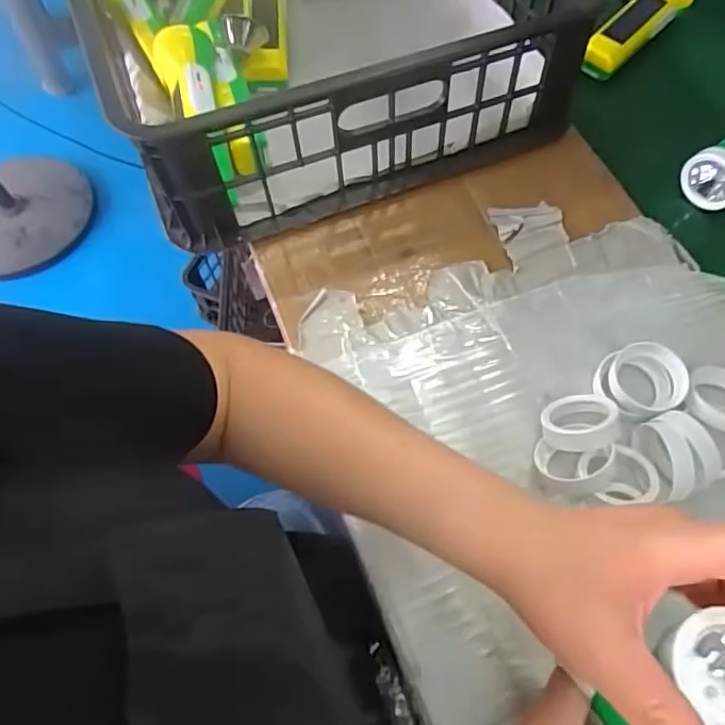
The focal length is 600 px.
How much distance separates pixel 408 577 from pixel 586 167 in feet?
1.30

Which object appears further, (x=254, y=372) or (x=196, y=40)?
(x=196, y=40)

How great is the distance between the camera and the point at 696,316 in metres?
0.46

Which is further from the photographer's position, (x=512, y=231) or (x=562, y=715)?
(x=512, y=231)

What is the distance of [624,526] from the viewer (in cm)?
24.2

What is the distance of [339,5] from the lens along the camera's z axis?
67.8 cm

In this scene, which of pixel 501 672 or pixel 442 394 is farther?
pixel 442 394

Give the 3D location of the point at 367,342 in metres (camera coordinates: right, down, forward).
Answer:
(0.006, -0.017, 0.472)

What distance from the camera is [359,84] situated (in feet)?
1.39

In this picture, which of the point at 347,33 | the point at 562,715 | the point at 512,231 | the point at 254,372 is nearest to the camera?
the point at 562,715

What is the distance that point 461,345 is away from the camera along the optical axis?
469 mm

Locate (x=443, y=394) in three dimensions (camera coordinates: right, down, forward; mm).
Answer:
(63, 23, 448)

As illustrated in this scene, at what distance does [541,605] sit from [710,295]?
1.143ft

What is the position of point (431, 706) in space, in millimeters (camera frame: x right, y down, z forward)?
(43, 205, 367)

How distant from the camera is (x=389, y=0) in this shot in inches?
27.31

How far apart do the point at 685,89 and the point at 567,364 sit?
0.43m

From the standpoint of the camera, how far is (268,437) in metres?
0.34

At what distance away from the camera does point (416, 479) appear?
0.30 metres

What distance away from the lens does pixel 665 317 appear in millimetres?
465

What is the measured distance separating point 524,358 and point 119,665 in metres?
0.34

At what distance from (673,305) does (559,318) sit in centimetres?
9.5

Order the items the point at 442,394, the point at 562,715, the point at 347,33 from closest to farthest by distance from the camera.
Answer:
the point at 562,715 → the point at 442,394 → the point at 347,33

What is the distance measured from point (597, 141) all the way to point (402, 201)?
260 mm
